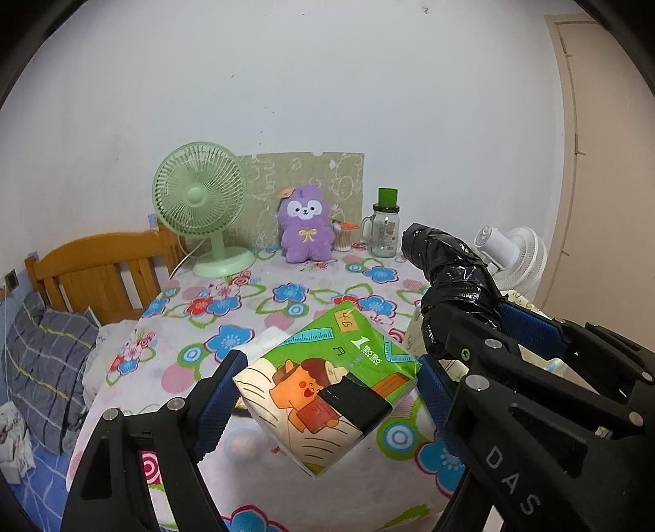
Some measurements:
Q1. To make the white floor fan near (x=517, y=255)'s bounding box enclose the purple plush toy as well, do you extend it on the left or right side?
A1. left

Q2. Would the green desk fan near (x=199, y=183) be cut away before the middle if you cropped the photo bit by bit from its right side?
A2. no

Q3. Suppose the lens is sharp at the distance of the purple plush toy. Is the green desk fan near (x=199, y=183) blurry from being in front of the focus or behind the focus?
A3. in front of the focus

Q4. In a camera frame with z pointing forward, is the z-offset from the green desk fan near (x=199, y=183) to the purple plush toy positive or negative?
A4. positive

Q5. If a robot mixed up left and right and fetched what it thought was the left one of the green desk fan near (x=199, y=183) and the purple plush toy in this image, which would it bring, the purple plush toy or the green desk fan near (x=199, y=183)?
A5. the purple plush toy

